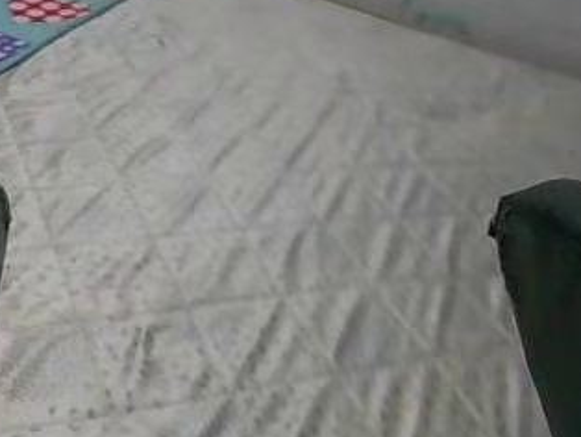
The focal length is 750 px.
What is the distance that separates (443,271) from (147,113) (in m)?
0.39

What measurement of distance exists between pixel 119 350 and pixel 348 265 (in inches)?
9.96

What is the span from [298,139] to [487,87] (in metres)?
0.39

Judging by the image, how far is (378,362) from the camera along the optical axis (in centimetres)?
66.2

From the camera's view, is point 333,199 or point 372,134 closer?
point 333,199

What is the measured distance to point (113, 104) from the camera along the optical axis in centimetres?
89.8

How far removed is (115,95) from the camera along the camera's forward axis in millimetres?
915

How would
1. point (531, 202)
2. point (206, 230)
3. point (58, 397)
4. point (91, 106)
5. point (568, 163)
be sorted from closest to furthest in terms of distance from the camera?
point (531, 202)
point (58, 397)
point (206, 230)
point (91, 106)
point (568, 163)

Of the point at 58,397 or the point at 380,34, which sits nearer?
the point at 58,397

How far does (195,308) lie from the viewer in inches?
25.94

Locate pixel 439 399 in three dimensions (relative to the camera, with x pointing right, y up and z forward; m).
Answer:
(0.119, -0.146, 0.648)

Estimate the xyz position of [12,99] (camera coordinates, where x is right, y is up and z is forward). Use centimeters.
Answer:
(-33.0, 14.1, 86.3)

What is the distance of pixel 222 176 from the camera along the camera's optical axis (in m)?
0.82

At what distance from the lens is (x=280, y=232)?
77.2 centimetres

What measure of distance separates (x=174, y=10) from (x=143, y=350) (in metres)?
0.71

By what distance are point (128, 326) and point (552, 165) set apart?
62.7cm

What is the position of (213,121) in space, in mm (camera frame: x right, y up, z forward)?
(-93, 118, 915)

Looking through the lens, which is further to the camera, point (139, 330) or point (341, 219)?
point (341, 219)

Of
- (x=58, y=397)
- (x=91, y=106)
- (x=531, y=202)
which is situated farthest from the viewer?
(x=91, y=106)

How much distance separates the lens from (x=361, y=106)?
1031 mm

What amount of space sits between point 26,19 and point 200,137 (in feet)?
1.18

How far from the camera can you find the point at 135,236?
0.72m

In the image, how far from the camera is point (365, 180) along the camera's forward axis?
0.89 m
